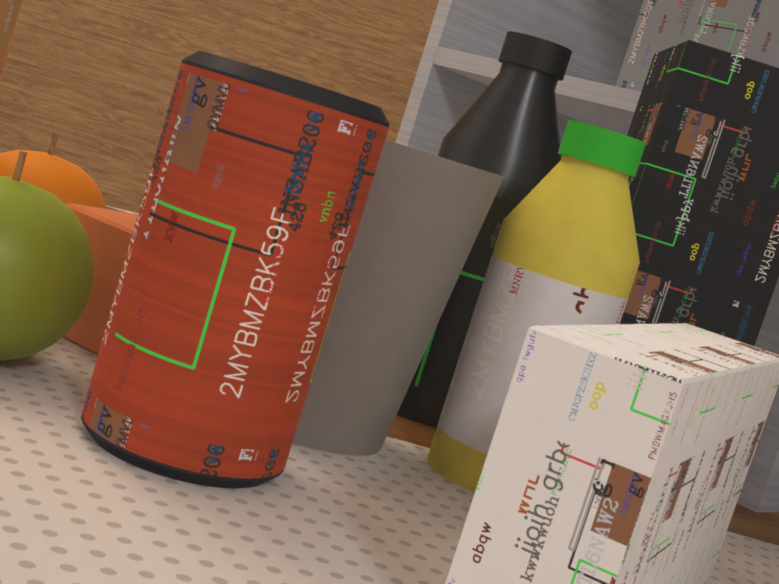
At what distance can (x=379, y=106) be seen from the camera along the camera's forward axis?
3968 mm

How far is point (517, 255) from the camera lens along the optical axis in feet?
1.46

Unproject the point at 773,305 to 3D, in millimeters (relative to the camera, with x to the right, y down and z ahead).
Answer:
(245, 9, 781)

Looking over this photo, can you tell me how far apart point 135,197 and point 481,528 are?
3756 mm

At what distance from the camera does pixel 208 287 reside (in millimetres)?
349

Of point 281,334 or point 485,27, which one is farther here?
point 485,27

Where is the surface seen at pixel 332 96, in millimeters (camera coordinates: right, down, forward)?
(-16, -56, 349)

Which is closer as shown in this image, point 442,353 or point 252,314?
point 252,314

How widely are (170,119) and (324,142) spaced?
0.159ft

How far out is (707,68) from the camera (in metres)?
0.51

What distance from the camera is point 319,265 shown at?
1.182 ft

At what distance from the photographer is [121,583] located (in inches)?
10.94

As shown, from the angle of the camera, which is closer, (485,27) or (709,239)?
(709,239)

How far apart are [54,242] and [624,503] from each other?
21.8 centimetres

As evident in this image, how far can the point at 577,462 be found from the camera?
278 millimetres

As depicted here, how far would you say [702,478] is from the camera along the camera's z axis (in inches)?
13.35

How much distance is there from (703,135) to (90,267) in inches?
10.08
